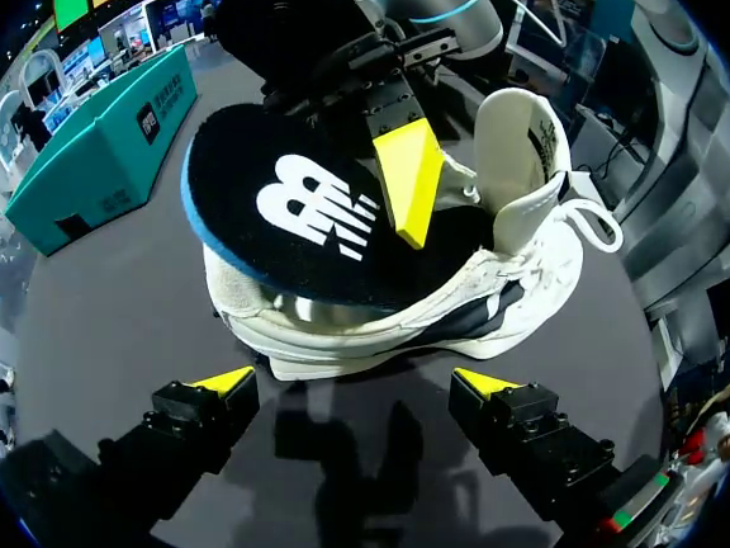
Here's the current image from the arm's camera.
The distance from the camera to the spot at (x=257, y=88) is 40.7 cm.
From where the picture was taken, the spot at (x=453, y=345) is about 17.9 cm away.
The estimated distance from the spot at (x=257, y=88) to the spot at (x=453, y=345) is 55.1 cm.
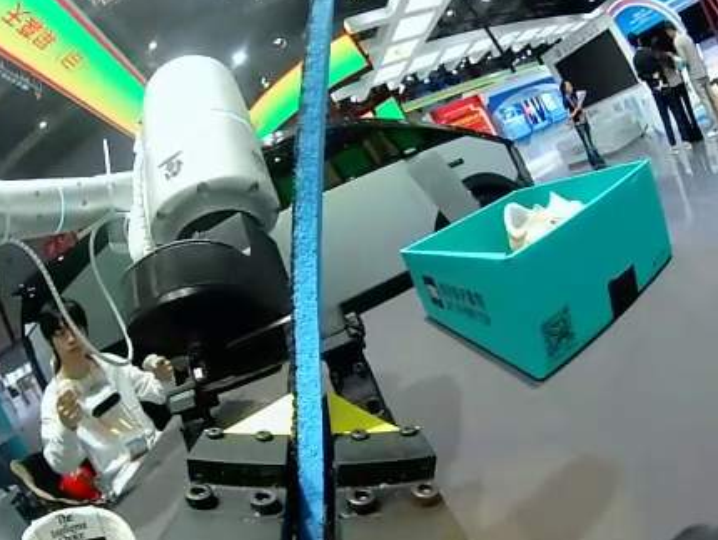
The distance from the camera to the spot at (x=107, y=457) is 92.5 cm.
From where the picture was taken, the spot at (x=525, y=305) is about 31.5 cm away.
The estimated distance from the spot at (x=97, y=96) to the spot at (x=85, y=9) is 164.3 cm.
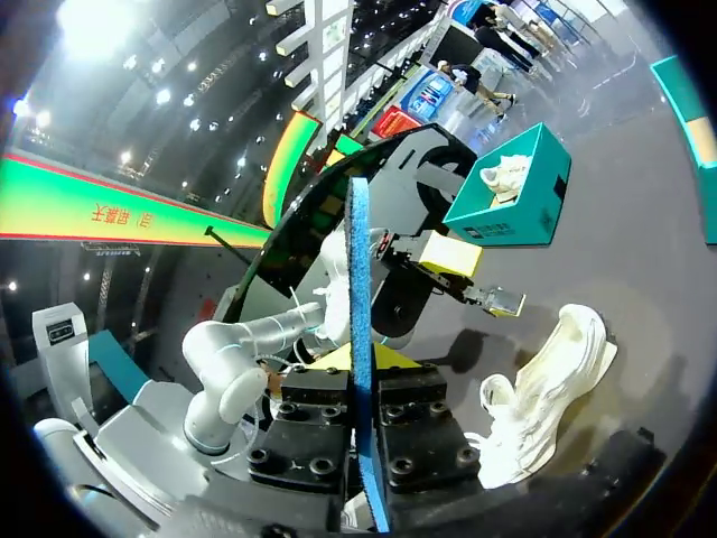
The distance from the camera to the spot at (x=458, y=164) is 284.2 cm.
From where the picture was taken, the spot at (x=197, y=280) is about 545.3 cm away.
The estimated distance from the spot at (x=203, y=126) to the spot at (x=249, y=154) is 181.1 cm.
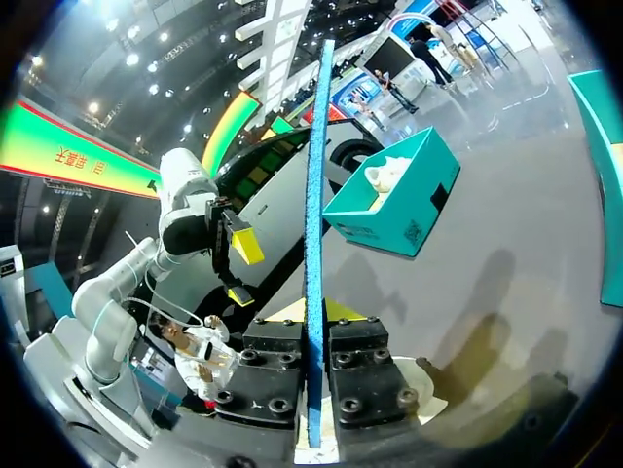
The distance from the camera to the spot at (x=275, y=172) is 261.2 cm.
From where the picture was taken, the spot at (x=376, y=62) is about 494.2 cm away.
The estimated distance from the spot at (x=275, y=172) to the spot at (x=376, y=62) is 563.4 cm.
